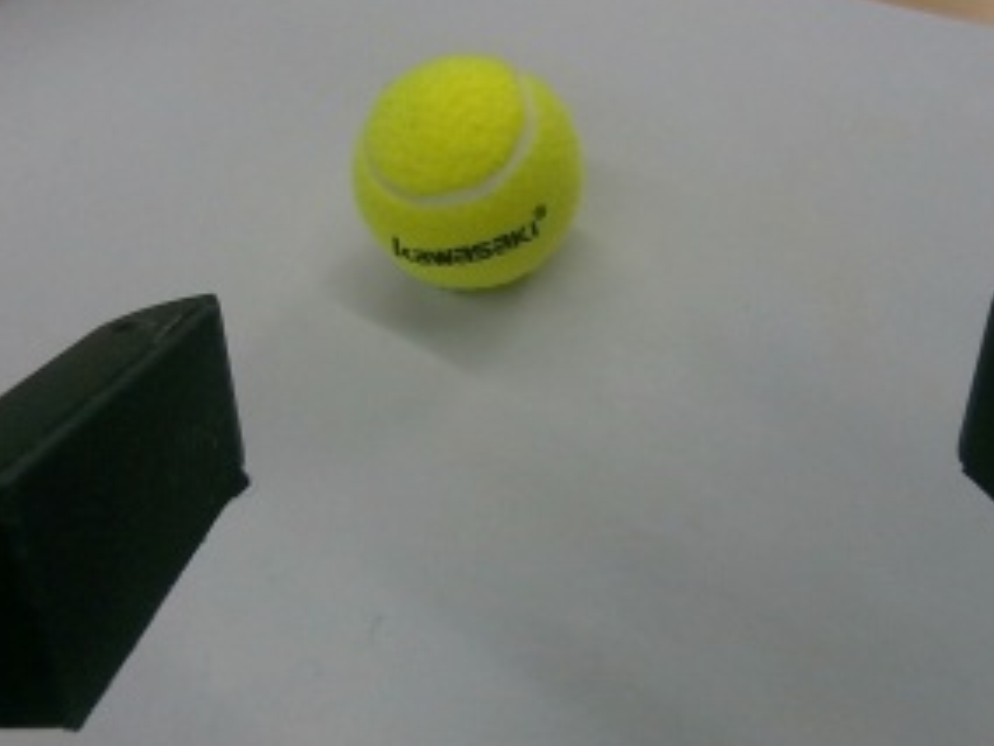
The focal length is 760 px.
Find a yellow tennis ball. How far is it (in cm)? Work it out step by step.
Location: (467, 169)
Opposite edges: (467, 57), (467, 288)
Apparent size = 288 - 57 = 231 px
True size ≈ 6.3 cm
Depth = focal length · true size / apparent size = 760 · 6.3 / 231 = 20.7 cm
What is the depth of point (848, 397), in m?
0.212
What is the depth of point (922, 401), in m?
0.211
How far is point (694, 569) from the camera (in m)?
0.183
